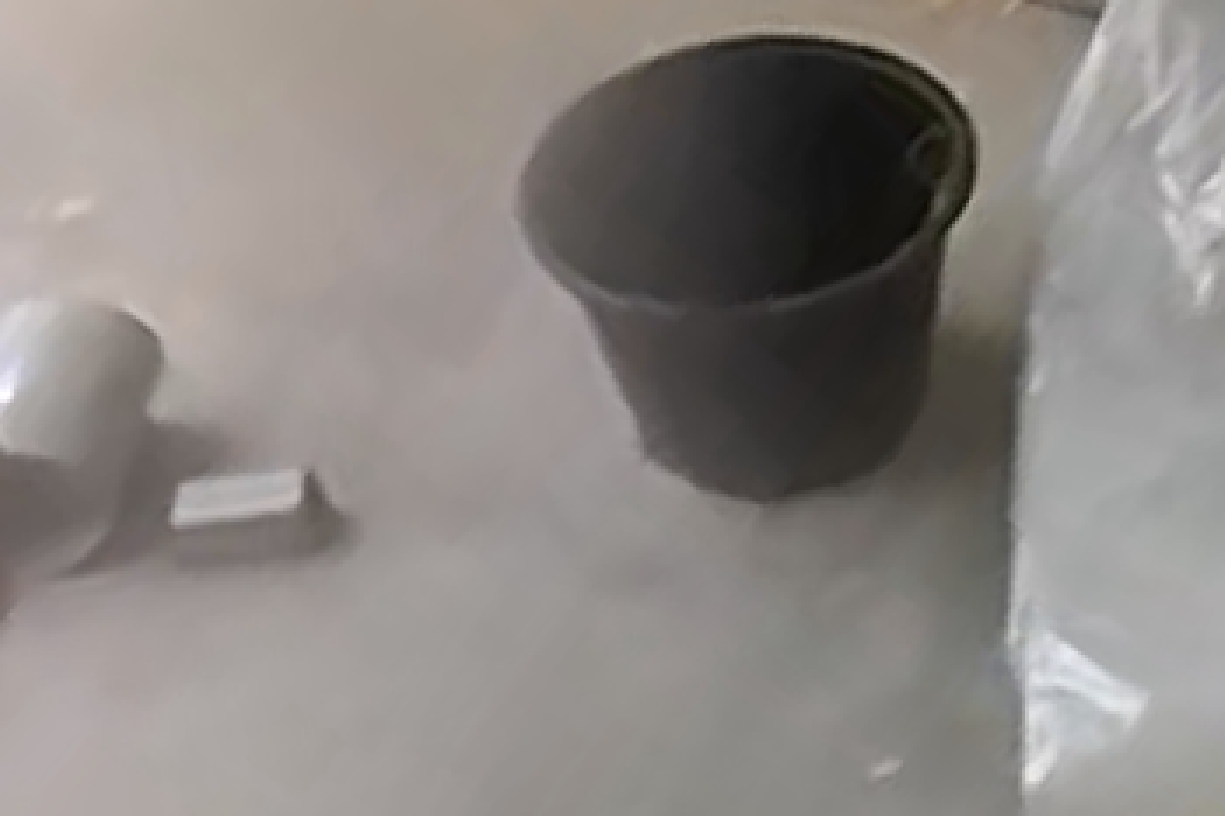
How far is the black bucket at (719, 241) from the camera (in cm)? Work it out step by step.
Opposite edges: (745, 36), (745, 503)
Physical size ≈ 18.2 cm
Size in the image = 503 − 36 = 467 px
Focal length ≈ 2540 px
Depth = focal length × physical size / size in the image = 2540 × 18.2 / 467 = 99.0 cm
